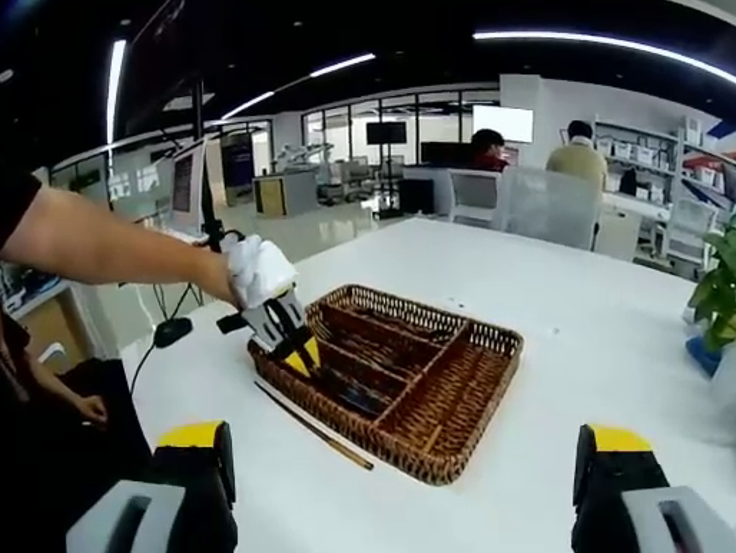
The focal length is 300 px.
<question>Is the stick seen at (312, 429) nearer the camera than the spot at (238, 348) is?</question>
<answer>Yes</answer>
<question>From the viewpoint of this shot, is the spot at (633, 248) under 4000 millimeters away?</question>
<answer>Yes</answer>
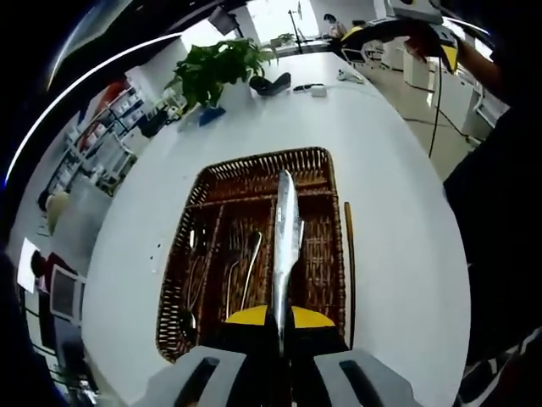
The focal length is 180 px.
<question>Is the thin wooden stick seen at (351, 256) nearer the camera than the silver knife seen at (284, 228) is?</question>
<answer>No</answer>
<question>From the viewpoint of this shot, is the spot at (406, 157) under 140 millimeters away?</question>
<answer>No</answer>
